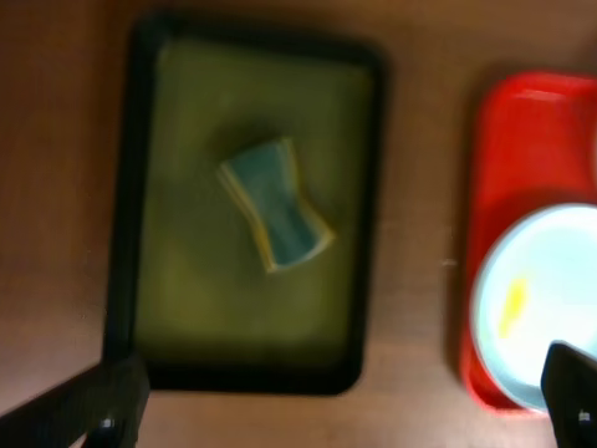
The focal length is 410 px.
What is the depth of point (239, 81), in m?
0.339
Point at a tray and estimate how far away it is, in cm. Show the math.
Position in the image: (235, 329)
Endpoints: (229, 390), (260, 24)
Apparent size = √((260 - 229)² + (390 - 24)²) = 367 px
True size ≈ 30.8 cm
Distance from the camera = focal length × true size / apparent size = 410 × 30.8 / 367 = 34.4 cm
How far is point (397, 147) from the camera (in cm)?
36.2
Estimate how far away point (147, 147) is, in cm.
32.5
